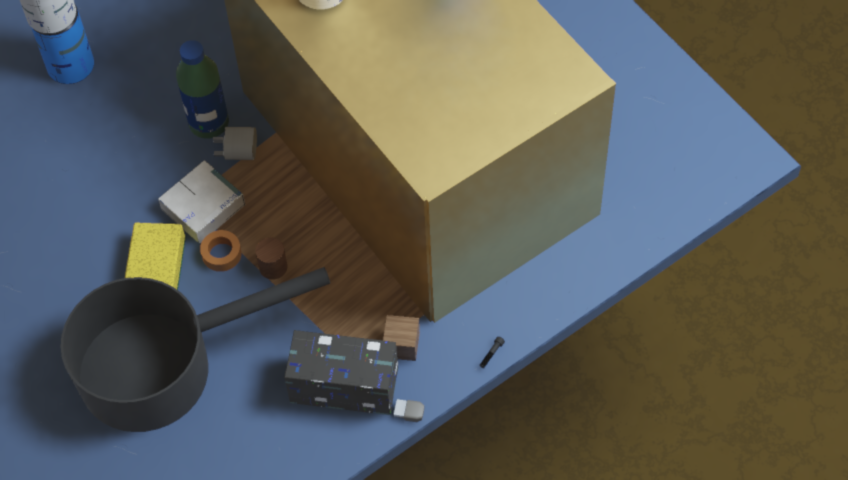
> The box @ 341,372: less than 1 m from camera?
no
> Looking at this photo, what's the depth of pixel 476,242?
2.14 m
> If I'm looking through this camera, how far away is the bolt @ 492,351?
2.21 m
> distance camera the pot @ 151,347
2.23 m
